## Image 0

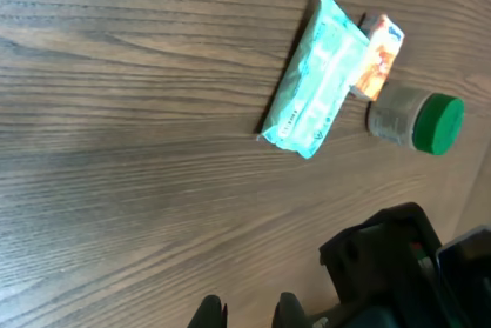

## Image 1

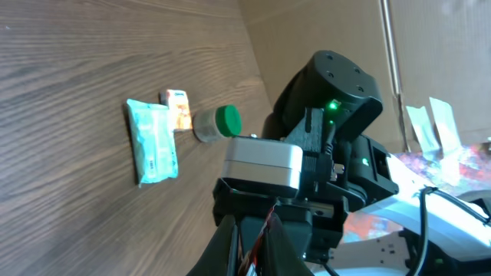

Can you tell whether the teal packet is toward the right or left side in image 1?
Left.
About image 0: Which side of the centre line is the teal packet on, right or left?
Right.
